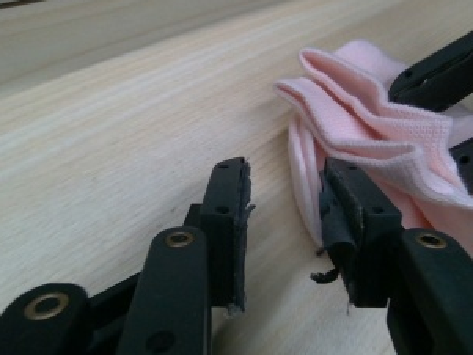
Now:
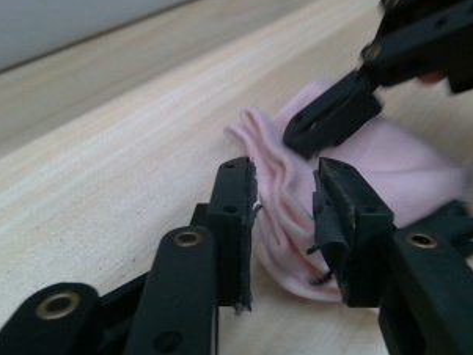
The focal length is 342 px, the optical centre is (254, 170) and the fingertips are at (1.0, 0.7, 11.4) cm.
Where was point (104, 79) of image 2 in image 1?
[147, 22]
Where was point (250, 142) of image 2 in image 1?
[300, 106]
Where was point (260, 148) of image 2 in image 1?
[309, 116]
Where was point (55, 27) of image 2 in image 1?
out of view
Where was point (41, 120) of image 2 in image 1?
[79, 53]
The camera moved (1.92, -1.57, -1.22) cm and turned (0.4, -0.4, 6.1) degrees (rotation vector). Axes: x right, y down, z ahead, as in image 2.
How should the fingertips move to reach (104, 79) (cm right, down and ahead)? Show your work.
In image 1: (147, 22)
Lens distortion: small
With the camera's turn undone = (147, 22) rotated by (-0.4, 0.4, -6.1) degrees = (135, 37)
Shift in y = 37 − 79 = -42 px
Pixels from centre = 37 − 170 = -133 px
Depth = (focal length × move down − pixels from centre × move ahead) / shift = (342 × (-1.57) − (-133) × (-1.22)) / (-42) = (-536.94 − 162.26) / (-42) = -699.2 / (-42) = 16.6 cm
Right of the camera = (x − centre x) × depth / focal length = (104 − 254) × 16.6 / 342 = -7.3 cm
Down from the camera = (y − centre y) × depth / focal length = (79 − 170) × 16.6 / 342 = -4.4 cm
Offset = (right, down, depth) − fingertips = (-7.3, -4.4, 16.6) − (1.0, 0.7, 11.4) = (-8.3, -5.1, 5.2) cm
Is that point where the fingertips would close? no
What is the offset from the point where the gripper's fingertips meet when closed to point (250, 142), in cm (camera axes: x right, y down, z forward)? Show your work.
In image 1: (300, 106)
Lens distortion: small
With the camera's turn undone = (300, 106) rotated by (-0.4, 0.4, -6.1) degrees = (295, 104)
Shift in x = 295 − 250 = 45 px
Pixels from centre = 295 − 254 = 41 px
Depth = (focal length × move right − pixels from centre × move ahead) / shift = (342 × 1.92 − 41 × (-1.22)) / 45 = (656.64 − (-50.02)) / 45 = 706.66 / 45 = 15.7 cm
Right of the camera = (x − centre x) × depth / focal length = (250 − 254) × 15.7 / 342 = -0.2 cm
Down from the camera = (y − centre y) × depth / focal length = (142 − 170) × 15.7 / 342 = -1.3 cm
Offset = (right, down, depth) − fingertips = (-0.2, -1.3, 15.7) − (1.0, 0.7, 11.4) = (-1.2, -2.0, 4.3) cm
Is that point where the fingertips would close? no
